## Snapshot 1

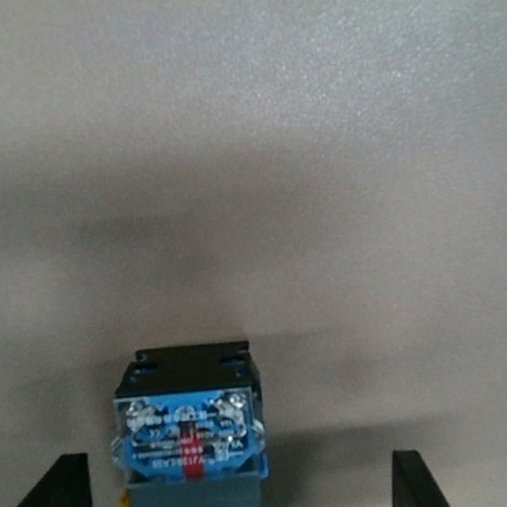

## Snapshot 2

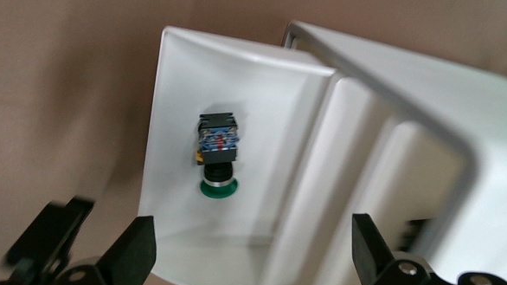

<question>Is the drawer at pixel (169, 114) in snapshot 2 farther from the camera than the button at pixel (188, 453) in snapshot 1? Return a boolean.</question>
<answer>true</answer>
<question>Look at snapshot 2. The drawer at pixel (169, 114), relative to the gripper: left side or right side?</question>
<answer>left</answer>
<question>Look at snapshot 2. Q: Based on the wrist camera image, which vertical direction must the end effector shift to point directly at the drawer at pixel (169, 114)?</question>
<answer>up</answer>
